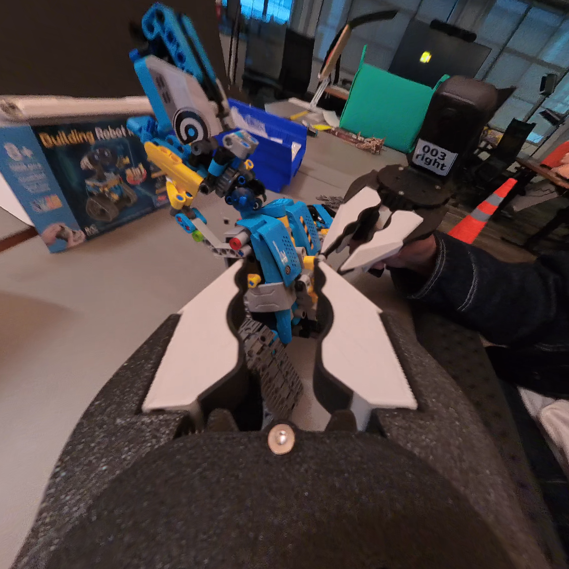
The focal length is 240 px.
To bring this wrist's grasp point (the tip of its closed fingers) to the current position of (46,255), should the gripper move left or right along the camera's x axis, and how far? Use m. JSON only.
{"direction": "left", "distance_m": 0.277}

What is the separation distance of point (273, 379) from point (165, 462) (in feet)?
0.452

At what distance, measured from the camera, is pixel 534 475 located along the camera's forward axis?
0.308 metres

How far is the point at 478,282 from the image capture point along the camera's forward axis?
1.063 feet

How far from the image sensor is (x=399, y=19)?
4647mm

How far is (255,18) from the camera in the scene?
172.80 inches

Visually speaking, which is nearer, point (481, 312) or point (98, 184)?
point (98, 184)

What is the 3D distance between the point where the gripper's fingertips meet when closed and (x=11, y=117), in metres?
0.285

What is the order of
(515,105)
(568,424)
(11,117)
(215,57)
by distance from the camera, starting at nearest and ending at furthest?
(11,117) < (568,424) < (215,57) < (515,105)

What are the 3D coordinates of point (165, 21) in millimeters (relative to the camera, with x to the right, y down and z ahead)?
(-59, -131, 118)

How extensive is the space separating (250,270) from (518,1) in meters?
7.231

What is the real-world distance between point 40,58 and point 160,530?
385mm

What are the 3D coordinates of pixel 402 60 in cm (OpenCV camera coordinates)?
(227.2, -431.3, 459.3)

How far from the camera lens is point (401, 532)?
0.130 ft

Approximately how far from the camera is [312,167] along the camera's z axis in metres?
0.725

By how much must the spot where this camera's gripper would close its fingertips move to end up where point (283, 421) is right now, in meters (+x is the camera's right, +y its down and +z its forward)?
(-0.001, 0.121, 0.032)

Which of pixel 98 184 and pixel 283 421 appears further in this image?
pixel 98 184

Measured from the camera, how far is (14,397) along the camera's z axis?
0.606 feet

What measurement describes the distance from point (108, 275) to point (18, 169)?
0.122 m

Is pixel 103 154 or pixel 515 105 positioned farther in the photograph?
pixel 515 105

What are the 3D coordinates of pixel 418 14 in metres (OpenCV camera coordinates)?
(2.536, -5.108, 4.514)

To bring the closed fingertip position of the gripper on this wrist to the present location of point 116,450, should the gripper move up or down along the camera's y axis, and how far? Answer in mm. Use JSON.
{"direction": "down", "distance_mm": 51}

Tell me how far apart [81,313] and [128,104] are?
0.249m

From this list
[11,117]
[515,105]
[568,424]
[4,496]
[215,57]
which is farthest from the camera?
[515,105]

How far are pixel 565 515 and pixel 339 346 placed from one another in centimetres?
43.7

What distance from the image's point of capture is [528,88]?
444.9cm

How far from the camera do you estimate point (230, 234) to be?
166 millimetres
